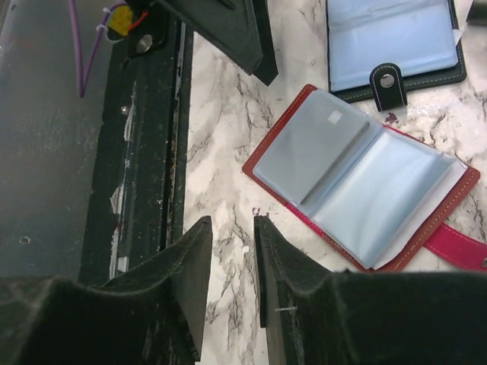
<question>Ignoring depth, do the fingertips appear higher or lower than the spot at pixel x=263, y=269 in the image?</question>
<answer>higher</answer>
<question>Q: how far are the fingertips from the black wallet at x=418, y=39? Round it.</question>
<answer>9 inches</answer>
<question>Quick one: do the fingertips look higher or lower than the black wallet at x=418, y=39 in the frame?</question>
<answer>lower</answer>
